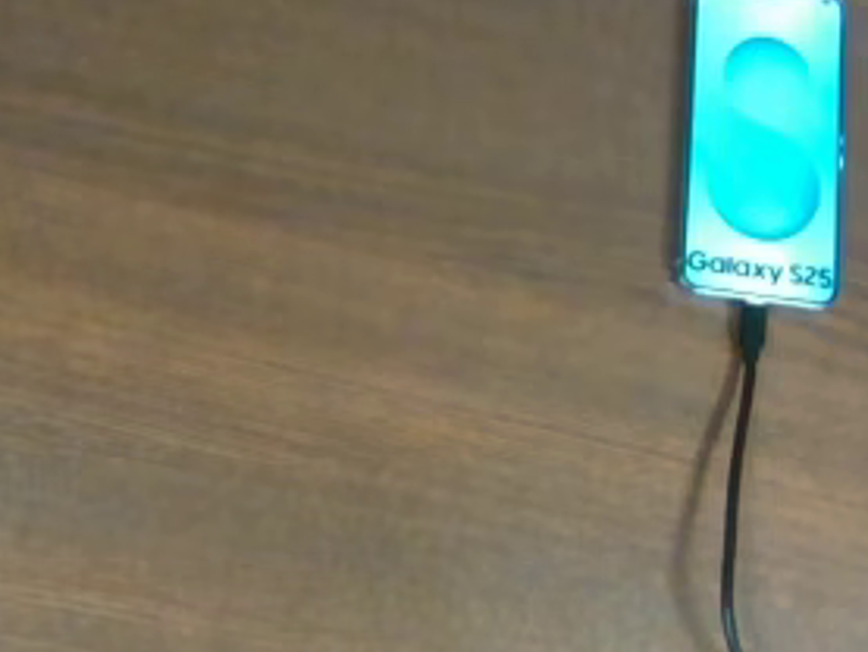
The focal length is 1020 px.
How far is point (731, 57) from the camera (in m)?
0.446
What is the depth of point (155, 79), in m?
0.424
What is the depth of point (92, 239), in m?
0.411
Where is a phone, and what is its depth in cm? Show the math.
Position in the image: (766, 148)
Edges: (689, 136), (840, 145)
Apparent size = √((840 − 689)² + (145 − 136)²) = 151 px
Physical size ≈ 6.8 cm
Distance = focal length × physical size ÷ apparent size = 1020 × 6.8 ÷ 151 = 45.9 cm
